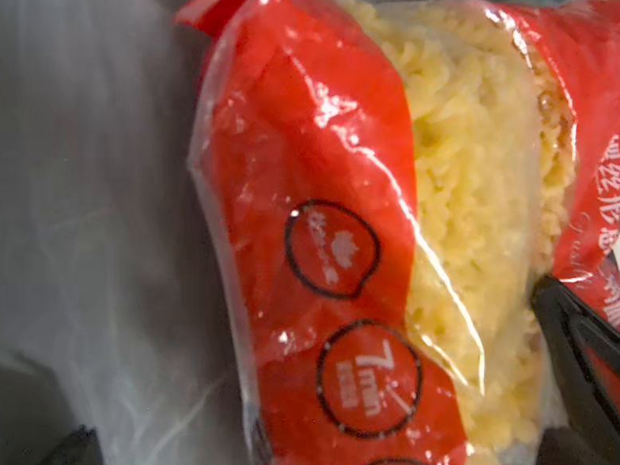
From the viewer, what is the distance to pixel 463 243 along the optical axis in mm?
138

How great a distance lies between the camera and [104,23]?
0.10m

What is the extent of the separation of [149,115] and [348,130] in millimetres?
41

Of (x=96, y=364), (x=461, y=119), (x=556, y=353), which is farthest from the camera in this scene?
(x=556, y=353)

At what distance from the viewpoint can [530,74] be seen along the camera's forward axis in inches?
6.27

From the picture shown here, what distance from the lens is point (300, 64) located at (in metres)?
0.10

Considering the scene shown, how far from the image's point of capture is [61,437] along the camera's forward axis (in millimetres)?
101

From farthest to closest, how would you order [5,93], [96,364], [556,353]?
[556,353] > [96,364] > [5,93]

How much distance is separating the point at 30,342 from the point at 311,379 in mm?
55

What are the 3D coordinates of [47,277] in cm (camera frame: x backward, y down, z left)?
(-9.5, 0.6, 4.5)

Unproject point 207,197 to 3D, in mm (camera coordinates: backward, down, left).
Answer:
(-110, -7, 21)

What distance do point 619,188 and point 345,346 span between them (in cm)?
15.5

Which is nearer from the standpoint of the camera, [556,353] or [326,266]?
[326,266]

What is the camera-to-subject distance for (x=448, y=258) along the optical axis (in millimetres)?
134

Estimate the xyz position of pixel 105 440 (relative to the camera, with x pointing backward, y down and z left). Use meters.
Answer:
(-0.109, 0.036, 0.039)

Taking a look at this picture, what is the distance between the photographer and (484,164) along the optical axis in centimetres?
14.1

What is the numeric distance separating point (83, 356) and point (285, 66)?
6.3cm

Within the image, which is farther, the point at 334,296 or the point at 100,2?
the point at 334,296

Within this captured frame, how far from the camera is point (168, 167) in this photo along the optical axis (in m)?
0.11

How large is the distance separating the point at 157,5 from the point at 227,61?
0.062 ft

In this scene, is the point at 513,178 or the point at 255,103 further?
the point at 513,178

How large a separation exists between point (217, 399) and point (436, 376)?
0.172 ft

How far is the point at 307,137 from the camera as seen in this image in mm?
107
